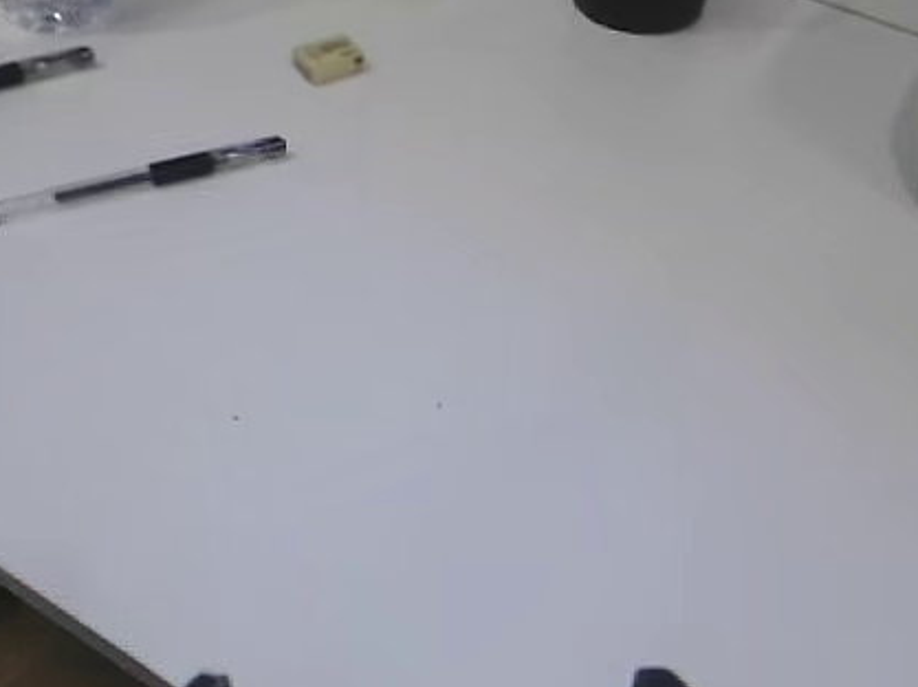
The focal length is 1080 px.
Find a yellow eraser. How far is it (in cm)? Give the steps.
Location: (326, 60)
Edge pixels: (301, 68), (359, 49)
Span in pixels = √((359 - 301)² + (68 - 49)²) = 61 px
Physical span ≈ 3.4 cm
Depth = focal length × physical span / span in pixels = 1080 × 3.4 / 61 = 60.2 cm
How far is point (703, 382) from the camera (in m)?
0.458
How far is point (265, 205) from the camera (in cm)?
52.1
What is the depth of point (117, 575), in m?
0.390
